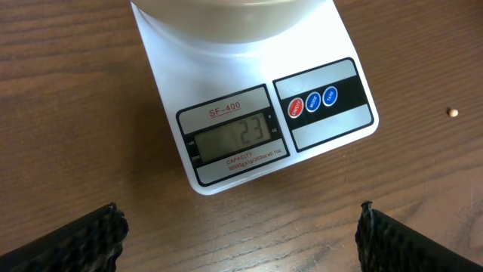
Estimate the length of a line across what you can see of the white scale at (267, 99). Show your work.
Real size: about 14.7 cm
Edge pixels: (162, 102), (349, 37)
Size in the image = sqrt((349 - 162)^2 + (102 - 37)^2) = 198 px
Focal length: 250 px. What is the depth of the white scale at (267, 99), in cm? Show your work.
Depth = focal length * real size / size in the image = 250 * 14.7 / 198 = 18.6 cm
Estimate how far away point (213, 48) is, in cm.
16.9
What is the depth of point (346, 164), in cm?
19.4
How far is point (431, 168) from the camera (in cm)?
20.0
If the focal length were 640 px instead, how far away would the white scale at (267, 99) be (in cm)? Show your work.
Depth = focal length * real size / size in the image = 640 * 14.7 / 198 = 47.5 cm
